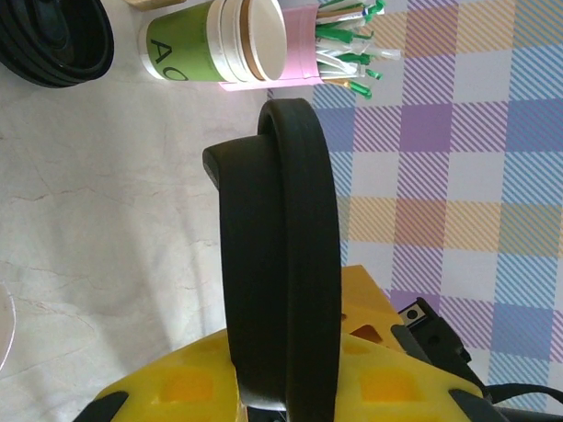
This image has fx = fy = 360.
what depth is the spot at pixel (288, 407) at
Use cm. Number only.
6.8

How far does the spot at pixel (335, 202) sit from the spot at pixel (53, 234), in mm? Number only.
323

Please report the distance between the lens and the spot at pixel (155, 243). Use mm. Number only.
433

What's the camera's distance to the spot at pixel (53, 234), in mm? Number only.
312

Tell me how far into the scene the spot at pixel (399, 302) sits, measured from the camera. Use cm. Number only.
68.9

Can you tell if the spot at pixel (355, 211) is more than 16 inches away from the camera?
Yes

